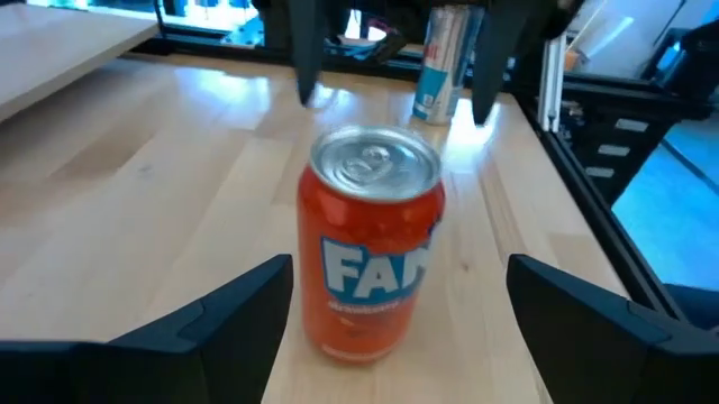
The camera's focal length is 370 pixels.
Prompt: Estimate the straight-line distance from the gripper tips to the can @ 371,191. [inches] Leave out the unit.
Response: 1.2

